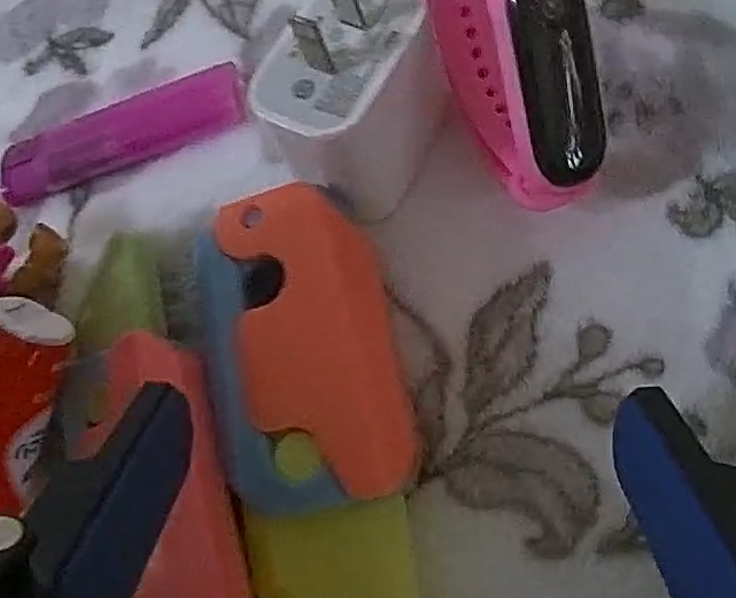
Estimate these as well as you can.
[request] How far back from the lens is pixel (616, 61)?
Options: 169 mm | 249 mm
[reply] 169 mm
[request] How far back from the lens is pixel (20, 161)?
Options: 194 mm | 716 mm | 373 mm
[reply] 194 mm
[request] How far back from the lens is pixel (454, 156)?
Options: 332 mm | 172 mm | 639 mm | 89 mm
[reply] 172 mm
[request] How far back from the lens is pixel (554, 472)?
Options: 247 mm | 145 mm | 84 mm | 423 mm
[reply] 145 mm
